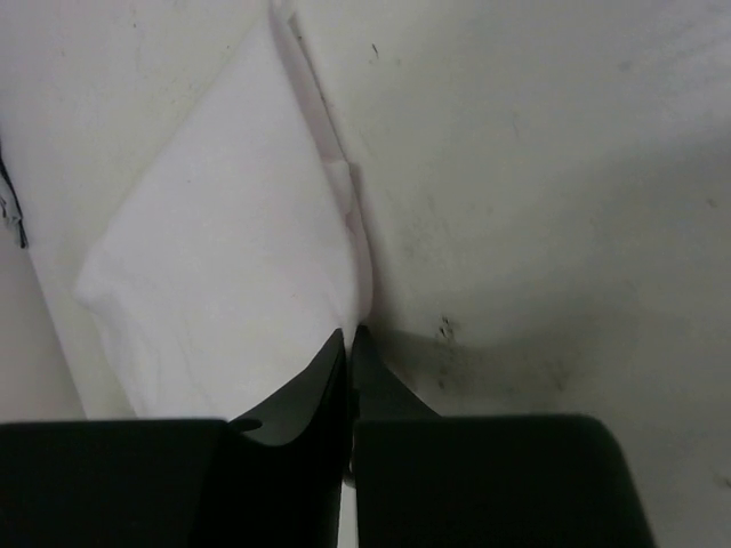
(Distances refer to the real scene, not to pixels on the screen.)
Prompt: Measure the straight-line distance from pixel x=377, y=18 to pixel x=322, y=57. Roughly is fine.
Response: ~1 inch.

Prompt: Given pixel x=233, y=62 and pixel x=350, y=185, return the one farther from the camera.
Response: Pixel x=233, y=62.

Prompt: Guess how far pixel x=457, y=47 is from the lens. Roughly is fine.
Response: ~4 inches.

